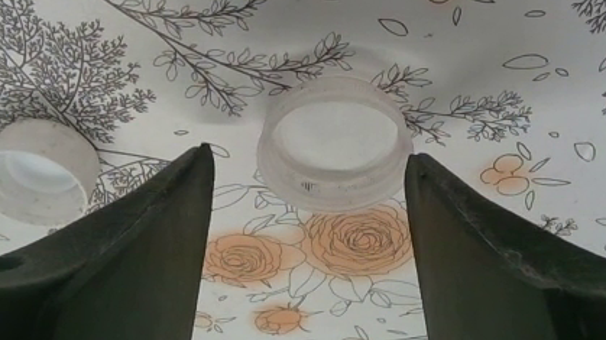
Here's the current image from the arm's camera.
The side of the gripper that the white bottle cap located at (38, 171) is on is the left.
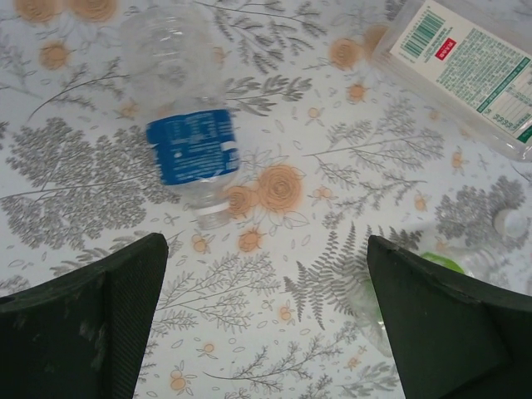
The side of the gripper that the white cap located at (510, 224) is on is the right.
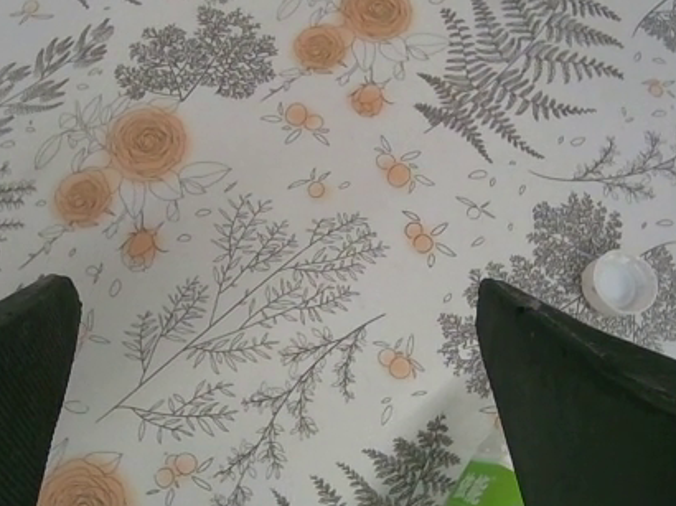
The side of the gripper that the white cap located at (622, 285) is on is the right.
